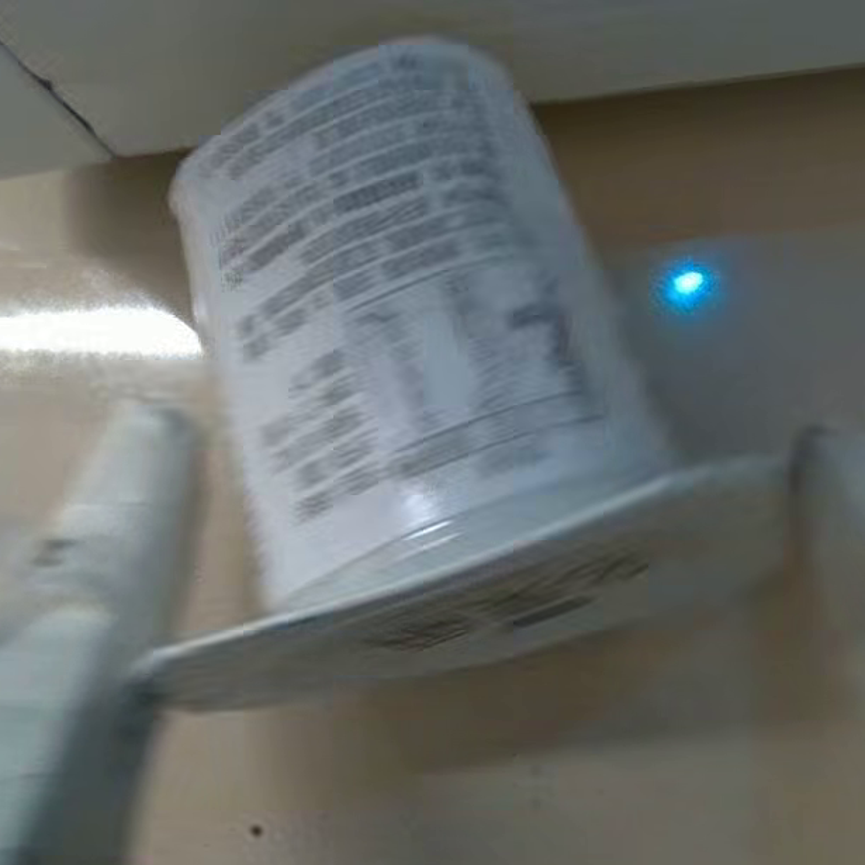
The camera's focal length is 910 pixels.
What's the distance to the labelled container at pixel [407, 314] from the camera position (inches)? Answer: about 3.7 in
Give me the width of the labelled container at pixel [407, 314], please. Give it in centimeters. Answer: about 4.5 cm
